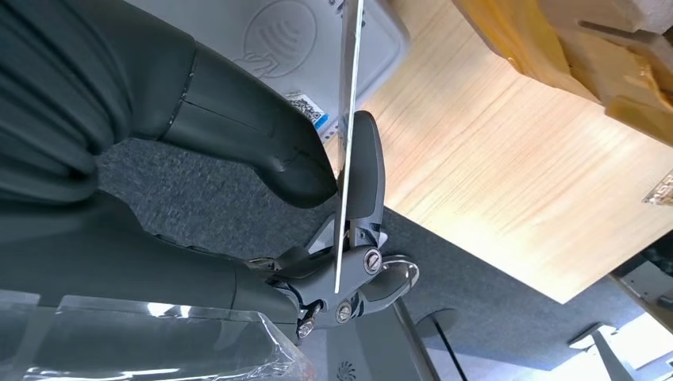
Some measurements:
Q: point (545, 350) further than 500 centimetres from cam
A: No
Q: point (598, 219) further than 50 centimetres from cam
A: No
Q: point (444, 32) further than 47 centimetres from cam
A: No
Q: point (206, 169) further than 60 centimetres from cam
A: Yes
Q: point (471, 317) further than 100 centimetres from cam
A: Yes
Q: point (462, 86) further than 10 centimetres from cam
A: Yes
